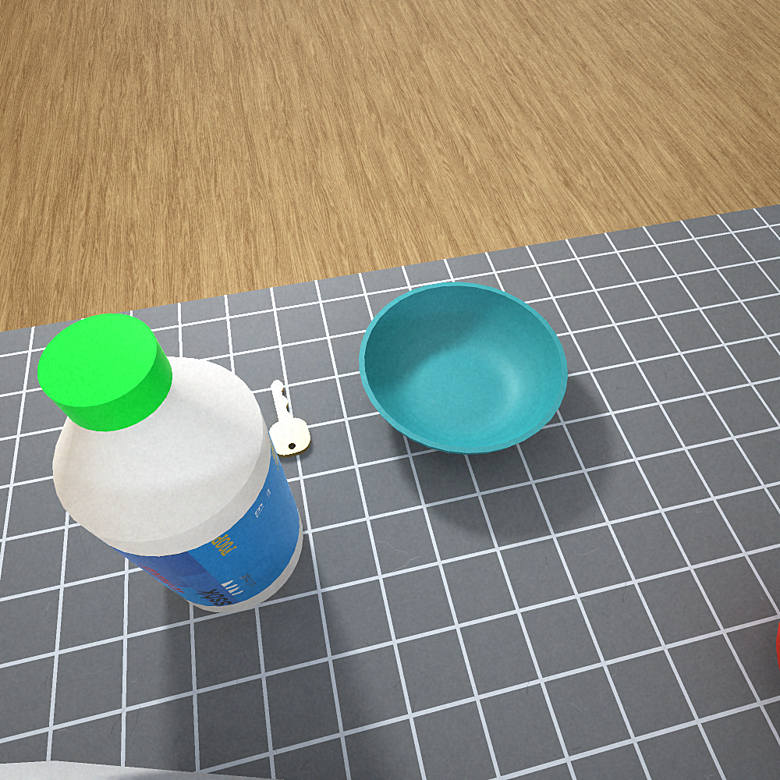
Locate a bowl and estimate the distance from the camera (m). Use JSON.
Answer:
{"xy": [462, 367], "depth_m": 0.330}

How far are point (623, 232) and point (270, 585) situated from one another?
33.2cm

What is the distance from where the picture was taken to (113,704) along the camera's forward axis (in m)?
0.240

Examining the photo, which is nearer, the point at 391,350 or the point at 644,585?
the point at 644,585

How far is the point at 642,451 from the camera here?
0.306m

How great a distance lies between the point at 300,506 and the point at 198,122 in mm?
1969

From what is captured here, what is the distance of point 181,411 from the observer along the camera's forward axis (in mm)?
162

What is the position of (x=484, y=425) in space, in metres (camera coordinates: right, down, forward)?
(0.053, 0.020, 0.310)

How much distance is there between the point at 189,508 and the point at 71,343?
0.058 m

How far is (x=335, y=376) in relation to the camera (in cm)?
33.1

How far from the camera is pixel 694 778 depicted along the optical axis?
22.8cm

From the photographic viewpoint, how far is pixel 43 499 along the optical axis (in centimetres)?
28.9

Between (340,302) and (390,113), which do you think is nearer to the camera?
(340,302)

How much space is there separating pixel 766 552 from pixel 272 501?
24.4 centimetres

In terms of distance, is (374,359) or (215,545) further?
(374,359)

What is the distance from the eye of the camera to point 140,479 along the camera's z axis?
0.160 m

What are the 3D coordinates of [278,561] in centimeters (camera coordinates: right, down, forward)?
(-4.9, 7.5, 24.4)

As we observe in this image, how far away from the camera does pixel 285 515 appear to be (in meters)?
0.231
